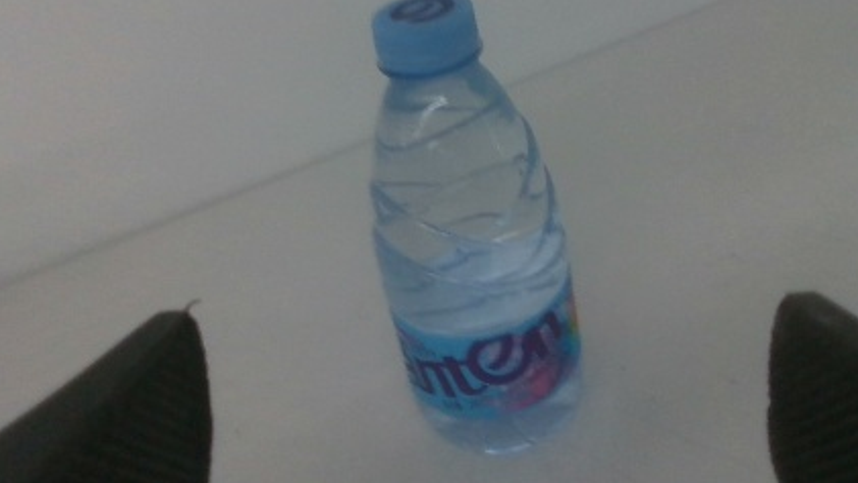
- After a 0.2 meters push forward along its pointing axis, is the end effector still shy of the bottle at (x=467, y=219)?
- no
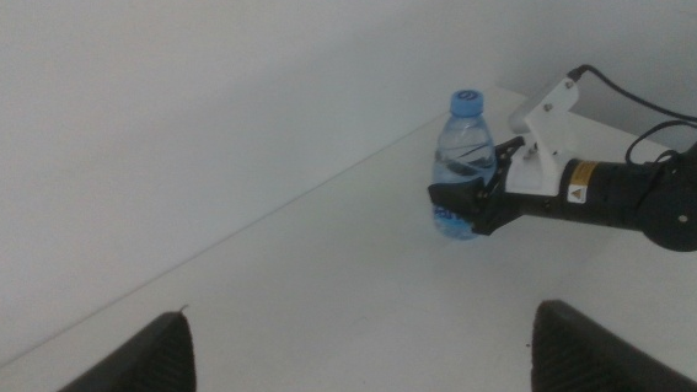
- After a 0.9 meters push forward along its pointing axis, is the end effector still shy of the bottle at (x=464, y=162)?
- no
